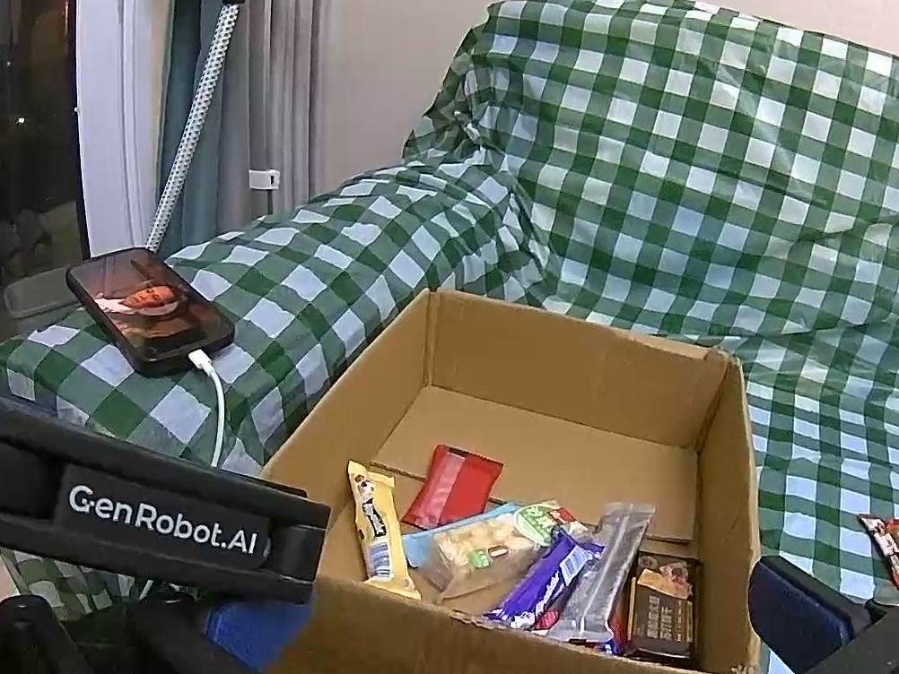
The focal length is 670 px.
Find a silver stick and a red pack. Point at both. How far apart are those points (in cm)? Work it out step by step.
Silver stick: at (606, 575), depth ≈ 43.7 cm
Red pack: at (451, 486), depth ≈ 50.7 cm
Difference in the image plane ≈ 12.3 cm
Depth difference = 50.7 − 43.7 = 7.0 cm
Total distance = √(difference in the image plane² + depth difference²) = √(12.3² + 7.0²) = 14.2 cm
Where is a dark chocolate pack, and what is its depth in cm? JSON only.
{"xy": [665, 607], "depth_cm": 42.3}
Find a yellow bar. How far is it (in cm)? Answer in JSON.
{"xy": [382, 531], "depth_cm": 43.3}
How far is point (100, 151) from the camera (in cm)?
95.7
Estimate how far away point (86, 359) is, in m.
0.36
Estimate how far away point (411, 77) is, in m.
1.05
